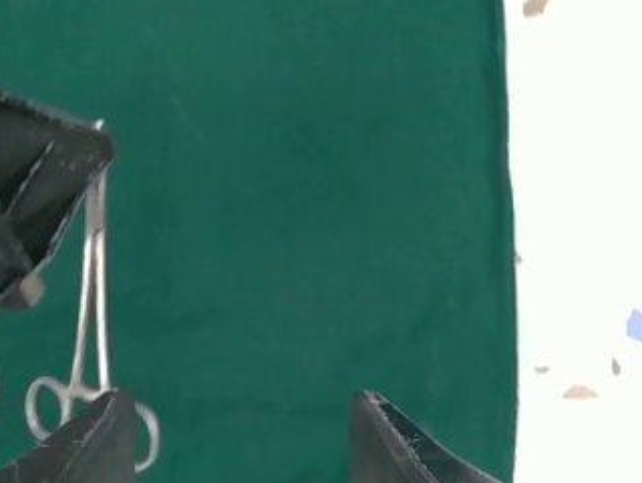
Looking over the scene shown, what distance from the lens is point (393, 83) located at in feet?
1.39

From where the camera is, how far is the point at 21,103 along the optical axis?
0.831 ft

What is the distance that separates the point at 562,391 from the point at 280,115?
206 millimetres

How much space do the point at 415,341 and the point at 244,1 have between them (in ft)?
0.66

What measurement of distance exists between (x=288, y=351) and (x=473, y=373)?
0.10 m

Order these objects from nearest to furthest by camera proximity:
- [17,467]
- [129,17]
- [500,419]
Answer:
[17,467], [500,419], [129,17]

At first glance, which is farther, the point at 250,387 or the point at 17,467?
the point at 250,387

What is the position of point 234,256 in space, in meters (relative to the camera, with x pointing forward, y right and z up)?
(0.427, -0.047, -0.008)

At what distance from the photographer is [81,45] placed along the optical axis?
0.44 meters

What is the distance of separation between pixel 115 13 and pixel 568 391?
1.033 feet

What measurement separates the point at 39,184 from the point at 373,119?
0.673 feet

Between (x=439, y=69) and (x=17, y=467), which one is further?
(x=439, y=69)

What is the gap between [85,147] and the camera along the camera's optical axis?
0.951ft

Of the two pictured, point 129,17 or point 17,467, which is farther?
point 129,17

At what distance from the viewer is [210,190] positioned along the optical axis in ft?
1.41

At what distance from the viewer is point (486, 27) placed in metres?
0.42

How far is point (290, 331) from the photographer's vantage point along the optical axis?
0.42 metres

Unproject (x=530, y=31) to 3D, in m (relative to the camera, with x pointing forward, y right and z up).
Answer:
(0.424, 0.105, 0.106)

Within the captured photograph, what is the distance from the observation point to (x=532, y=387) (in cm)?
41.6

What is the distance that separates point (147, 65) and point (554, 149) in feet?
0.72

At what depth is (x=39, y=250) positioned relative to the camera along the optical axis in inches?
10.46

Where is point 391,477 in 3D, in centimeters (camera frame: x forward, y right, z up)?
(10.7, 1.0, -3.2)

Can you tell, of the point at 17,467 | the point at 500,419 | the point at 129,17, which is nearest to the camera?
the point at 17,467
